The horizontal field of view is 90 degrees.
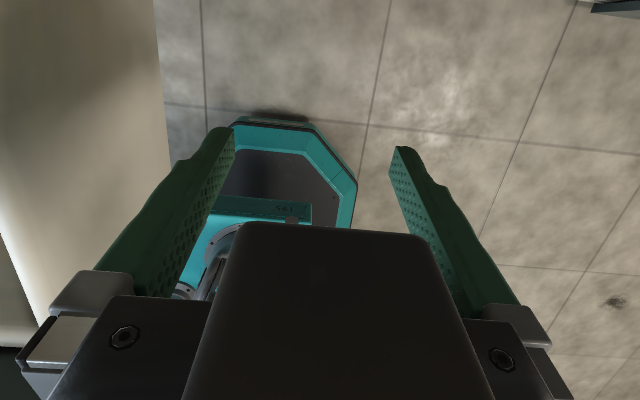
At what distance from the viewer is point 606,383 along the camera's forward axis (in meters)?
1.516

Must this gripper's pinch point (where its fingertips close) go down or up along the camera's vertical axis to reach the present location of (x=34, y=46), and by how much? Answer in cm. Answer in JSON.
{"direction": "up", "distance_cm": 3.3}

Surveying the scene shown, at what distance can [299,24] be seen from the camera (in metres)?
0.792

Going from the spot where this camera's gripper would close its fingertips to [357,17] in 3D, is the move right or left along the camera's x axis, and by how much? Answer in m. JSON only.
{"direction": "right", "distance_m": 0.094}

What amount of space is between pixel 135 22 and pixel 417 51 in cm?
78.2

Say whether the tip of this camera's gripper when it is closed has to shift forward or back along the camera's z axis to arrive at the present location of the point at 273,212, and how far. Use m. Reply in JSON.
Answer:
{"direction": "forward", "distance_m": 0.418}

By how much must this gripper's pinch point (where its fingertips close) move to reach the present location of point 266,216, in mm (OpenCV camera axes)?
(-92, 54, 405)

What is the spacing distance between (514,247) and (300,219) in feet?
2.996

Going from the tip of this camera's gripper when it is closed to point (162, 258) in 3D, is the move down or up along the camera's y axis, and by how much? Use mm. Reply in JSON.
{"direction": "down", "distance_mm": 40}

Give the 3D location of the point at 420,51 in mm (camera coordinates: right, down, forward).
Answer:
(258, -381, 827)

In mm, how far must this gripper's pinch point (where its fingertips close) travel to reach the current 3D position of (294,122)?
702

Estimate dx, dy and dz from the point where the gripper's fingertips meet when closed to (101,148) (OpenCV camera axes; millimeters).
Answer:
(-111, -2, 1)

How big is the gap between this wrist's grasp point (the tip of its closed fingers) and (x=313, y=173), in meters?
0.640

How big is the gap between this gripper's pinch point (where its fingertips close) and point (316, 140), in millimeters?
644

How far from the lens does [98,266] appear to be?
0.260 ft

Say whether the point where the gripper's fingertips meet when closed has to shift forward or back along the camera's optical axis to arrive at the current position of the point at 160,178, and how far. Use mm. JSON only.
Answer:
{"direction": "forward", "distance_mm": 76}

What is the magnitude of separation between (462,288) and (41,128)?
16.4 centimetres

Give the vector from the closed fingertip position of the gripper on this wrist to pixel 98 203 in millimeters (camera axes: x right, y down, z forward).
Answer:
(-114, 27, 3)

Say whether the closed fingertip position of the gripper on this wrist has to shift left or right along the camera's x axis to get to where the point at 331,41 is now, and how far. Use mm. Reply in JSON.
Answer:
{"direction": "right", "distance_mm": 32}

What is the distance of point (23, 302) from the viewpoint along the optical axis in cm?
16.6
